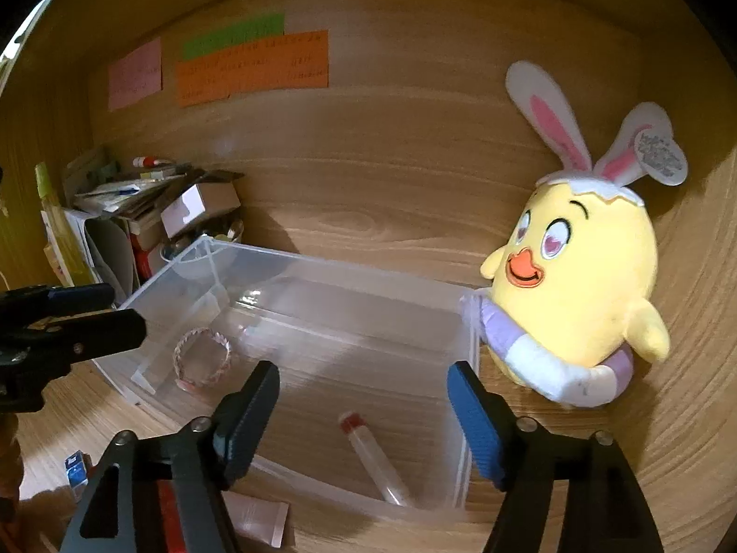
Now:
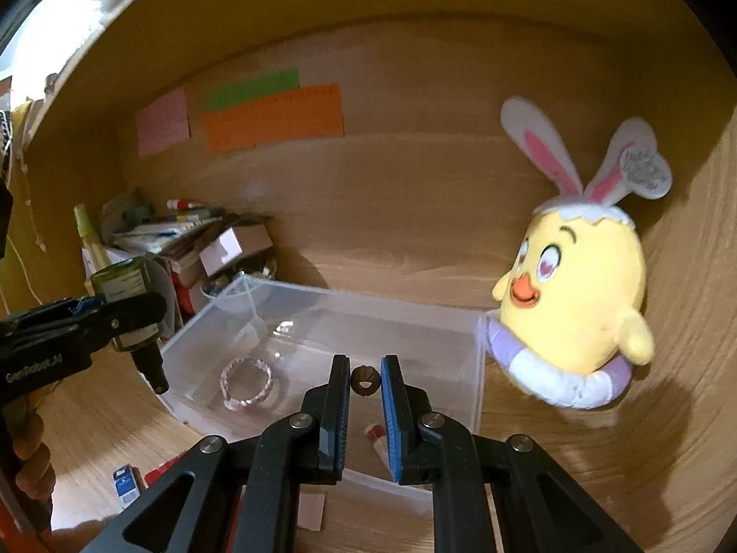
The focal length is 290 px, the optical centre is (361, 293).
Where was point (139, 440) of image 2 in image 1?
[89, 422]
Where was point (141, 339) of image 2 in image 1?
moved
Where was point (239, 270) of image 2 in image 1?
[202, 232]
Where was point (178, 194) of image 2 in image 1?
[145, 150]
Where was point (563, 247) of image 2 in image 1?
[573, 223]
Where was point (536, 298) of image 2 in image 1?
[538, 277]
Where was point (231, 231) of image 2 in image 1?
[195, 188]
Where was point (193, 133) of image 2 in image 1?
[165, 85]
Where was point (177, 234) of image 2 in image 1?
[137, 191]
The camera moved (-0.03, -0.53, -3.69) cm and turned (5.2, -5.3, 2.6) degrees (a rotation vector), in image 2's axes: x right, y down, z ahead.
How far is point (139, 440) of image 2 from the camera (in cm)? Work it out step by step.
In image 1: (89, 422)
Lens distortion: too large to triangulate
Depth by eye: about 20.6 cm
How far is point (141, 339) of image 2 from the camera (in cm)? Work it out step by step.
In image 1: it moved, so can't triangulate
Depth by eye: about 13.9 cm
